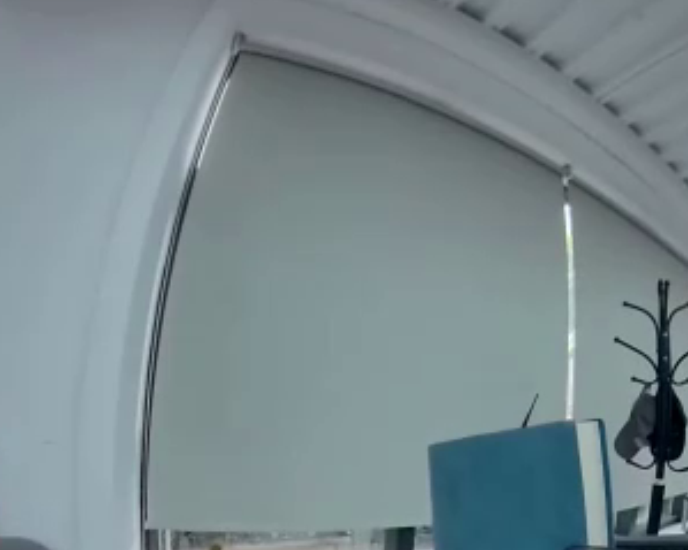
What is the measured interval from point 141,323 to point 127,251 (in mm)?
200

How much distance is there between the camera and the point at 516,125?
168.2 cm

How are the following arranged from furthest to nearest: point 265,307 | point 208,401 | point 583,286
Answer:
1. point 583,286
2. point 265,307
3. point 208,401

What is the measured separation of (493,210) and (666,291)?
2.639 ft

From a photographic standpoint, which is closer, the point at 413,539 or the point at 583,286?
the point at 413,539

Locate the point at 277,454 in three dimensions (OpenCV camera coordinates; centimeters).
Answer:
(-22.4, 54.5, 98.1)

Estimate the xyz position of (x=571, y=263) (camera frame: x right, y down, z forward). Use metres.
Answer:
(1.161, -0.124, 1.626)

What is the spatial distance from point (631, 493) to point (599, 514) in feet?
7.462

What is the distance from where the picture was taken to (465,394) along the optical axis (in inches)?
47.95

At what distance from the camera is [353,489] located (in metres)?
0.993

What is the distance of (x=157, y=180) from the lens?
980 mm

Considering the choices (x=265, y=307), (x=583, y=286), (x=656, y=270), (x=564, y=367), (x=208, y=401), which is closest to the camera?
(x=208, y=401)

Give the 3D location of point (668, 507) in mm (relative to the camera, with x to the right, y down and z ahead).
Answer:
(2475, 1563, 1534)

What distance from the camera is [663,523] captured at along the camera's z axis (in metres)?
1.489

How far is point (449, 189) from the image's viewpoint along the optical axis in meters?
1.505

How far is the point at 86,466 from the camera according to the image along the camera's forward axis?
2.228 feet

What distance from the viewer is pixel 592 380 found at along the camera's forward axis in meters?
1.447

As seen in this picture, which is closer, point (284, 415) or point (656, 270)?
point (284, 415)

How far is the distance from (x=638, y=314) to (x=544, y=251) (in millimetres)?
895

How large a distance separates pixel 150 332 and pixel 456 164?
4.534 feet

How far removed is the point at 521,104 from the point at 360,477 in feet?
6.098

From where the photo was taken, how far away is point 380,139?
58.52 inches

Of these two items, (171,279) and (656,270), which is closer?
(171,279)
